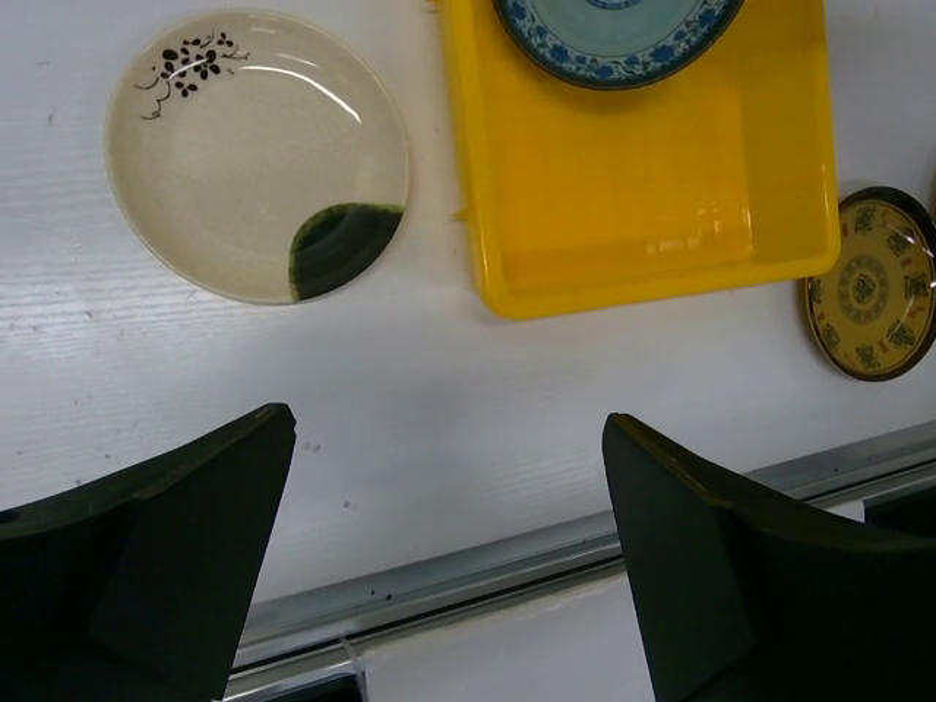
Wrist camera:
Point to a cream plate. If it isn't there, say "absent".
255,154
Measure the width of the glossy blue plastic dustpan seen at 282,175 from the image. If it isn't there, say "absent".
absent
